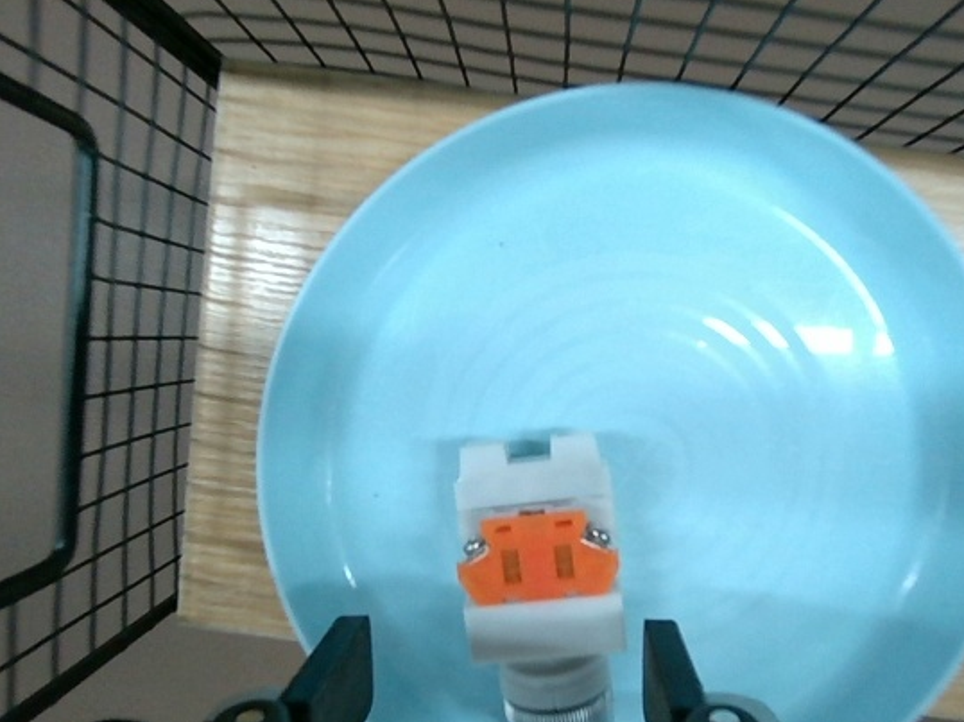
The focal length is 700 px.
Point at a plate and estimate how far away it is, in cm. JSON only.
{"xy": [672, 271], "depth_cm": 17.7}
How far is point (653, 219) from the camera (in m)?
0.174
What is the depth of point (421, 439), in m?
0.183
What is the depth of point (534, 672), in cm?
16.4
